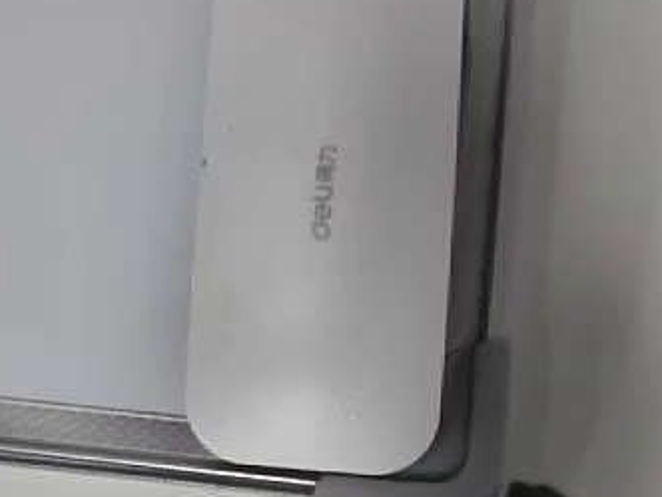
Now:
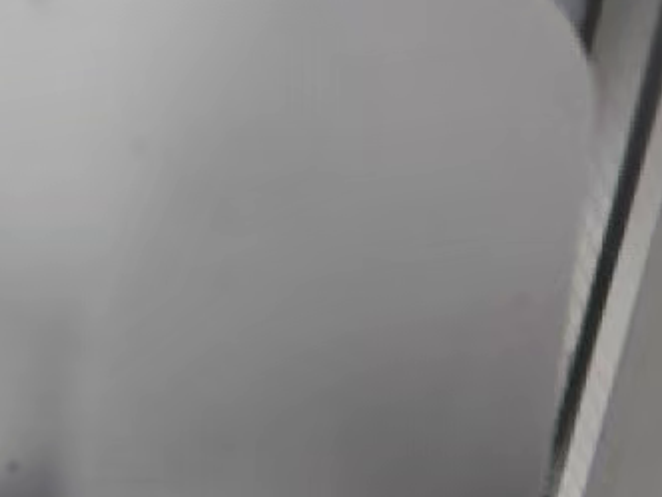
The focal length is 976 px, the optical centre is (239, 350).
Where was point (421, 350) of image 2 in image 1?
out of view
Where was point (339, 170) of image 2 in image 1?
out of view
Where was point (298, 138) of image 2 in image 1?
out of view
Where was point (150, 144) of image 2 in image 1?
out of view
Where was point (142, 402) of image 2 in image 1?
out of view
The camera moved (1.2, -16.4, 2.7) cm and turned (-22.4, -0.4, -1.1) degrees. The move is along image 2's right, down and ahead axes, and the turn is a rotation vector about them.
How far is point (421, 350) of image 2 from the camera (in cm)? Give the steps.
Match in image 1: out of view, so can't triangulate
Estimated depth ≈ 9.8 cm
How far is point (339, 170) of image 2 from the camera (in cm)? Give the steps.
Match in image 1: out of view, so can't triangulate
Estimated depth ≈ 9.4 cm
